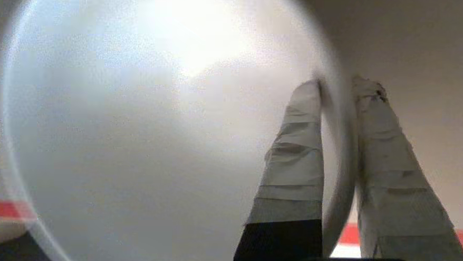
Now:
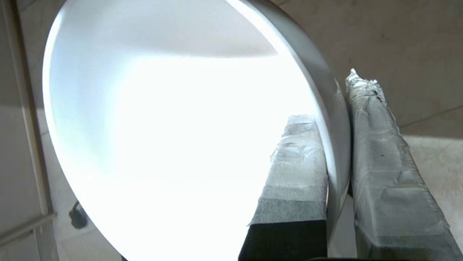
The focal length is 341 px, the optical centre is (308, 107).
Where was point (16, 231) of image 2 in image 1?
out of view
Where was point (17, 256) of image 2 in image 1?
out of view
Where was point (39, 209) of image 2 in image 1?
out of view
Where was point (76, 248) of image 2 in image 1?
out of view
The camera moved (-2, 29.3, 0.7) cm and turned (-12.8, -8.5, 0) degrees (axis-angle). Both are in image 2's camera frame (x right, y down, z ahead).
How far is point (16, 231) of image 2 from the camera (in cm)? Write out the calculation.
Same point in image 1: out of view, so can't triangulate
Depth: about 102.4 cm
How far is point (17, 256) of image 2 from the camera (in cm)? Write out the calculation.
Same point in image 1: out of view, so can't triangulate
Depth: about 104.6 cm
